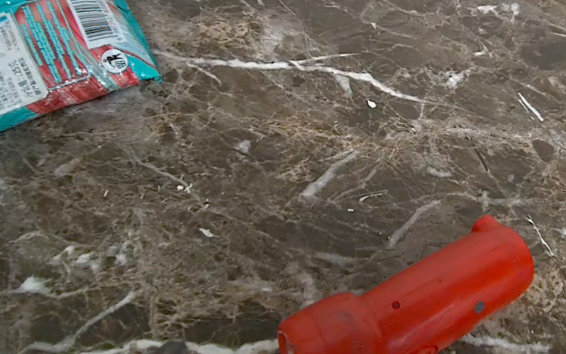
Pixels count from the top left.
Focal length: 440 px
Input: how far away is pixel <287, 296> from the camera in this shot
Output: I'd say 0.228 m.
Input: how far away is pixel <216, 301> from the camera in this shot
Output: I'd say 0.228 m.
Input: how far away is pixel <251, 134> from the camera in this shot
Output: I'd say 0.271 m.
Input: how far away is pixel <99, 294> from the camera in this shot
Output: I'd say 0.232 m.
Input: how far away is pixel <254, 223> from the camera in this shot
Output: I'd say 0.245 m.
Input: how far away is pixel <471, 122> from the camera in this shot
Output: I'd say 0.276 m.
